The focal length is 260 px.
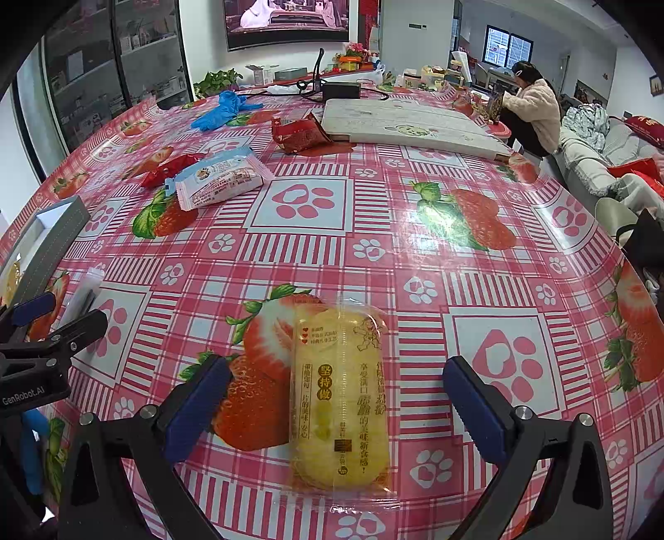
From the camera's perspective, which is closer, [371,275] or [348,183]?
[371,275]

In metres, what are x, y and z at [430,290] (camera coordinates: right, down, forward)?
(0.054, 0.004, 0.137)

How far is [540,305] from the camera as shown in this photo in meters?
0.126

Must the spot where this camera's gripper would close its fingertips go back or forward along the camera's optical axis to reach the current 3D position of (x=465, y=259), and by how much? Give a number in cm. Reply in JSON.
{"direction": "forward", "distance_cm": 2.0}

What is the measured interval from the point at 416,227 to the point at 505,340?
94 mm

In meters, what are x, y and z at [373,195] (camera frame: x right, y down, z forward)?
(0.030, -0.069, 0.187)

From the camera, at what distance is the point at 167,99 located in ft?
3.554

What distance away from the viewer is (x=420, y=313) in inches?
5.07

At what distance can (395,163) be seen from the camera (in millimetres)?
225

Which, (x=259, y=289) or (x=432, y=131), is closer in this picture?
(x=259, y=289)

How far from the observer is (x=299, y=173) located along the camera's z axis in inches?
8.15

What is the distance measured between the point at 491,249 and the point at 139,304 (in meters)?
0.241

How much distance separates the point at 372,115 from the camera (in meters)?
0.292

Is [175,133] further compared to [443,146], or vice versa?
[175,133]

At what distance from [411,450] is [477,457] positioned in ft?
0.109

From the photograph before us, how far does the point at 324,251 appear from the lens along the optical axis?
153 mm

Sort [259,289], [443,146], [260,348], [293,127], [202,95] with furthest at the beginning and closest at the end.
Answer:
[202,95] → [443,146] → [293,127] → [259,289] → [260,348]

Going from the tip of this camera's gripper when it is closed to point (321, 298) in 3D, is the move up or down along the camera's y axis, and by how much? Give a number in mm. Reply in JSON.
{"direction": "up", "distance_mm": 29}

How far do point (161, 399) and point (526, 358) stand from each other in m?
0.194

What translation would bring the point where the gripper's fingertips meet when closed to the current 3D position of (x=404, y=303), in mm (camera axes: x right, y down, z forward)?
(36, -26, 3)

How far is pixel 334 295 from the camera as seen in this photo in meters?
0.136

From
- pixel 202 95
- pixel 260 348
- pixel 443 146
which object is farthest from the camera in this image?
pixel 202 95

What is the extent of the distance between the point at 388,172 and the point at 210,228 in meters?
0.157

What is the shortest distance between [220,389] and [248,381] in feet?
0.054

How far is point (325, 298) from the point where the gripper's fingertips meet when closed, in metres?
0.030

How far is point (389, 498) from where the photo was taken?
7.6 centimetres

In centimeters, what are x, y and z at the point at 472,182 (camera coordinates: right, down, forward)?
(13.3, -9.8, 20.9)
